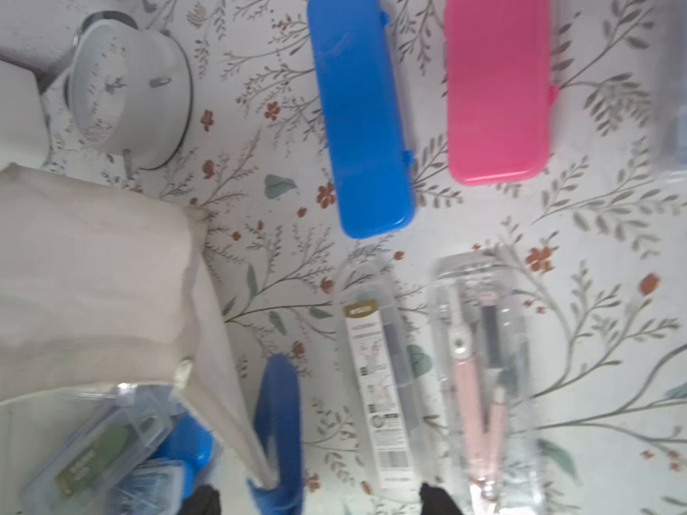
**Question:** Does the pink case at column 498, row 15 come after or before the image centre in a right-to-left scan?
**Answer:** before

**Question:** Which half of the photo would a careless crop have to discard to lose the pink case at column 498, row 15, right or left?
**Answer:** right

